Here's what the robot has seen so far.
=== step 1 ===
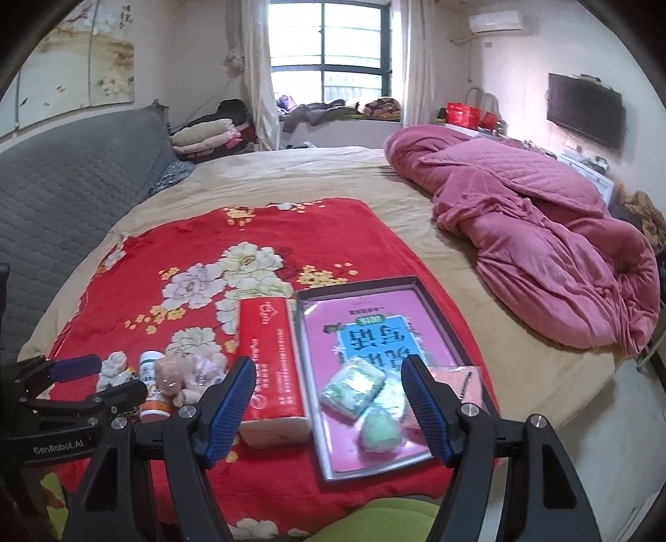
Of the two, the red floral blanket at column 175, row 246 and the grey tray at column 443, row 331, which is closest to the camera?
The grey tray
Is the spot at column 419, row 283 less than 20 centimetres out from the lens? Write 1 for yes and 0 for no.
0
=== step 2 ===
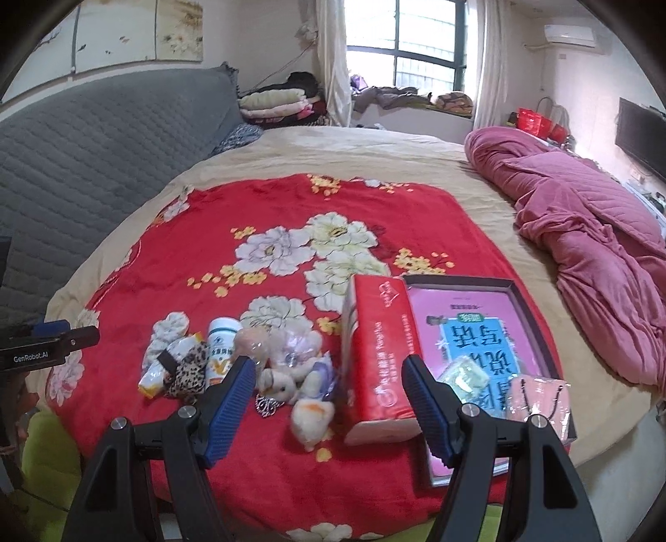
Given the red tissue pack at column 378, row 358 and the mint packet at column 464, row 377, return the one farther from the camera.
The mint packet
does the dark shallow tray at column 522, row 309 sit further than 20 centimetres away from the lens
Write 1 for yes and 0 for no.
1
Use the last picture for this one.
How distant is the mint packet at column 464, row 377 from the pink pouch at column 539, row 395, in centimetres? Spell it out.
Eleven centimetres
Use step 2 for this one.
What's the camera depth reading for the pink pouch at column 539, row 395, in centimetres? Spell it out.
Twenty-two centimetres
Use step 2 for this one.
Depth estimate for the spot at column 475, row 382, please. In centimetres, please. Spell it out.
Twenty-six centimetres
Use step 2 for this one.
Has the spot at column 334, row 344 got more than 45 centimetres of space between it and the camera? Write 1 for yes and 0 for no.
0
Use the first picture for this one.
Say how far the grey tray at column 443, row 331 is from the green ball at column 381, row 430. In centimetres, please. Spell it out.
Twenty-one centimetres
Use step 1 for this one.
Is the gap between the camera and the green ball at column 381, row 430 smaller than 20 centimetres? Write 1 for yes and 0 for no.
0
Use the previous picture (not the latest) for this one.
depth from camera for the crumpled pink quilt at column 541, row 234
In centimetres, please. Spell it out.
Thirty-nine centimetres
